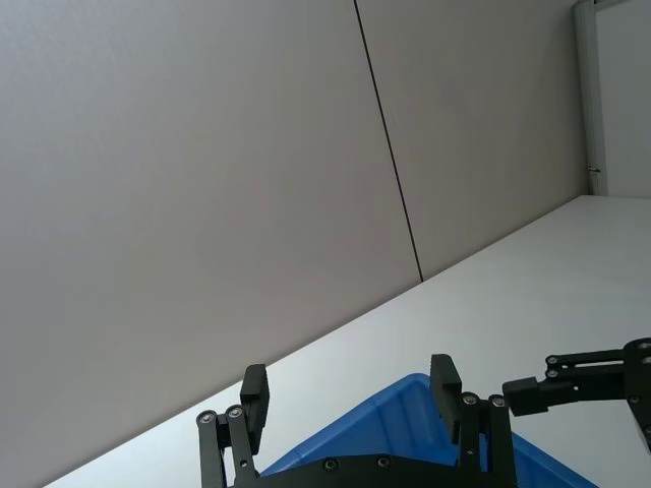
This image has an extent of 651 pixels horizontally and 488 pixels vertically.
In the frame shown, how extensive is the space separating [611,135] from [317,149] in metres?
0.56

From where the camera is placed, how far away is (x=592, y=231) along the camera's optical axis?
2.153 ft

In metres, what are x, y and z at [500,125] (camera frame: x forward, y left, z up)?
(0.695, -0.303, 0.196)

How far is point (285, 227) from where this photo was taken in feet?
1.80

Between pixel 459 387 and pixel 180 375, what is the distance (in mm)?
442

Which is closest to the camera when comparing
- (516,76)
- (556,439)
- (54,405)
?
(556,439)

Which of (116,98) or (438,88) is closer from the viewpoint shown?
(116,98)

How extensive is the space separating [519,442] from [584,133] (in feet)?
2.41

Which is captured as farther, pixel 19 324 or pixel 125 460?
pixel 125 460

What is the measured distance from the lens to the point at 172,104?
1.528 feet

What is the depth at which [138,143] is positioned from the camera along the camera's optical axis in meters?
0.46

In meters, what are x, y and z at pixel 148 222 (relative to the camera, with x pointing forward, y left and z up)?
(0.471, 0.211, 0.019)

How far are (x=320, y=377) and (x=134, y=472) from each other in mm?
228

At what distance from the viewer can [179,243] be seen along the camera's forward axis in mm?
490

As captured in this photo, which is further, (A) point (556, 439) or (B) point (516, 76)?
(B) point (516, 76)

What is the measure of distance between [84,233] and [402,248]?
0.44 metres

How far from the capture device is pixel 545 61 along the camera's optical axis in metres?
0.72

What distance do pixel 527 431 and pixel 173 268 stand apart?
413 mm

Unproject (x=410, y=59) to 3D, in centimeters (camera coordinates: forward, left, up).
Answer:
(59.7, -12.5, 26.7)

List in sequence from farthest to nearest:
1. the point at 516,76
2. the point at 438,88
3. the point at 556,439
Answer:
the point at 516,76, the point at 438,88, the point at 556,439

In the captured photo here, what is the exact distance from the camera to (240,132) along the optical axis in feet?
1.66

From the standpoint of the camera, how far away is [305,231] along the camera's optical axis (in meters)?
0.56

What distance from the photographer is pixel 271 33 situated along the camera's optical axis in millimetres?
505
